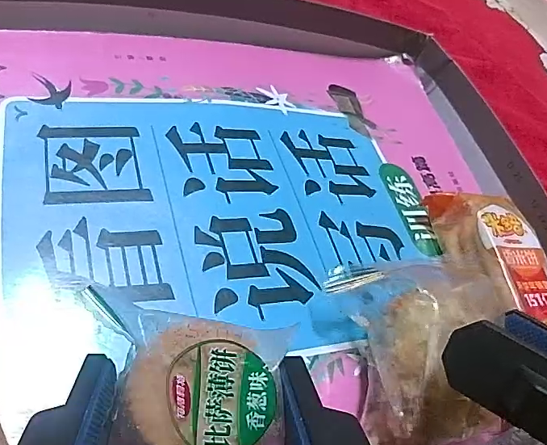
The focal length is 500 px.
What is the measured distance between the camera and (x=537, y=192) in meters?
0.228

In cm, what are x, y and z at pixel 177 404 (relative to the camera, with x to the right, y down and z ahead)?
(-1.9, 3.8, 9.7)

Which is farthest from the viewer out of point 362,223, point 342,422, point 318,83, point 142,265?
point 318,83

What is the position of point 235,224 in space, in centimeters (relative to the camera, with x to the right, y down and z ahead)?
(-1.3, 0.1, 17.2)

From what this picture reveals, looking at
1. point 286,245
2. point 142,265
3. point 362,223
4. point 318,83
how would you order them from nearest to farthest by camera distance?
point 142,265 → point 286,245 → point 362,223 → point 318,83

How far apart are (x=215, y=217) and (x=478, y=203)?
0.114 metres

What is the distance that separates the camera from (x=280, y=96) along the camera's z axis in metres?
0.232

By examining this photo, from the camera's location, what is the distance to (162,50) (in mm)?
221

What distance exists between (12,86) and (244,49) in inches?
4.65

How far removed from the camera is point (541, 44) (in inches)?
18.50

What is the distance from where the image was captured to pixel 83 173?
16.3 cm

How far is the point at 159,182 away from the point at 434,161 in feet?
0.482

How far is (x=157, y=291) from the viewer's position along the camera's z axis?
0.480 feet

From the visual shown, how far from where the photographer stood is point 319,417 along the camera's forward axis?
0.094 metres

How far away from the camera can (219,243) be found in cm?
16.6

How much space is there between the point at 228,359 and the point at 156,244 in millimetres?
62

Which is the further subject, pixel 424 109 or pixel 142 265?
pixel 424 109

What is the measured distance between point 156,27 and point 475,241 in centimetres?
17.4

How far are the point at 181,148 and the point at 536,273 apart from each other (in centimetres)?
15.3

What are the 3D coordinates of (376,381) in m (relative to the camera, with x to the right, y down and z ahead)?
(0.032, 0.047, 0.142)

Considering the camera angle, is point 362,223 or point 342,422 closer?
point 342,422

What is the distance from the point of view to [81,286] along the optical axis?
137mm

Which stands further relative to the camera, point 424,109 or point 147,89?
point 424,109
